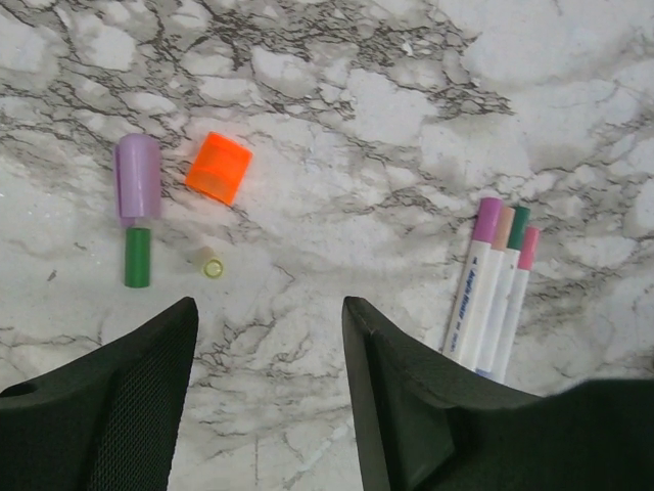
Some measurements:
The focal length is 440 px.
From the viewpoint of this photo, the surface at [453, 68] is 0.29 metres away.
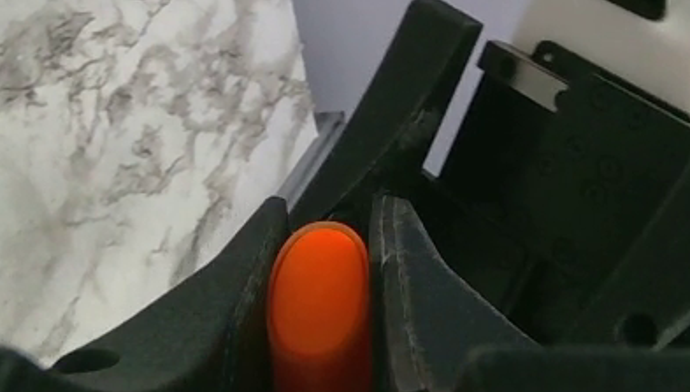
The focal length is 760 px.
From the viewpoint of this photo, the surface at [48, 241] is 0.38 metres away.
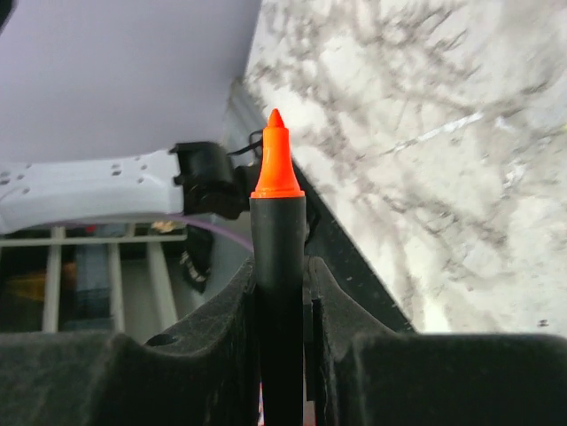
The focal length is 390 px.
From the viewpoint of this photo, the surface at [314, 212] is 0.47 metres away.
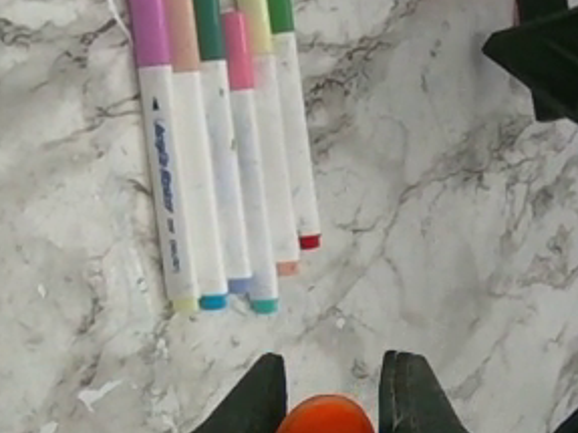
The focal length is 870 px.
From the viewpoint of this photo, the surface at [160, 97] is 0.33 metres away.
